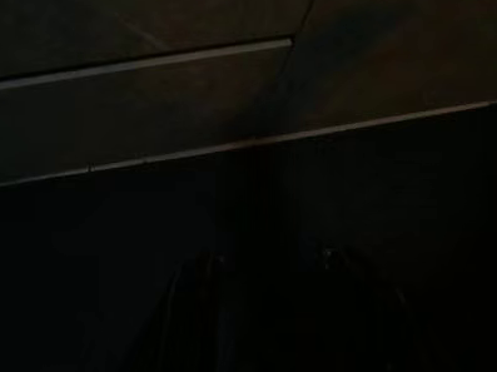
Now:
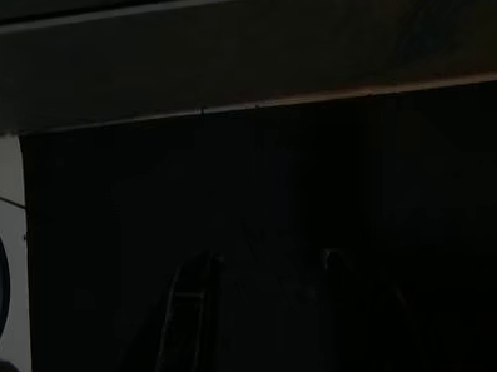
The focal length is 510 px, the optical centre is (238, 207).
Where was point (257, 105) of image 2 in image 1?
[143, 161]
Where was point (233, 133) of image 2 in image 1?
[121, 190]
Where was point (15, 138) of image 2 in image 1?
out of view
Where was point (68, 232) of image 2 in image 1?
out of view
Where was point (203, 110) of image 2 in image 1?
[88, 169]
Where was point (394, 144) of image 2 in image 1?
[281, 191]
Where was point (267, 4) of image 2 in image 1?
[126, 78]
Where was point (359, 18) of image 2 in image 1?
[223, 84]
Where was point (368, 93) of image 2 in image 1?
[252, 143]
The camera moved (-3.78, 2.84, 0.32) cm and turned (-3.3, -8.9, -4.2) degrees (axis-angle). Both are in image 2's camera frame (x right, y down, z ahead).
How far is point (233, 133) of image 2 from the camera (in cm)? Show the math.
Same point in image 1: (121, 190)
Lens distortion: small
Without the rotation = (121, 190) rotated by (3.3, 8.9, 4.2) degrees = (204, 156)
Parallax in x = 204 − 233 = -29 px
Pixels from centre = 204 − 238 = -34 px
Depth = (focal length × move right − pixels from centre × move ahead) / parallax = (510 × (-3.78) − (-34) × 0.32) / (-29) = (-1927.8 − (-10.88)) / (-29) = -1916.92 / (-29) = 66.1 cm
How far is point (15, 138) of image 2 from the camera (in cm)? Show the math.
Same point in image 1: out of view, so can't triangulate
Estimated depth ≈ 67.4 cm
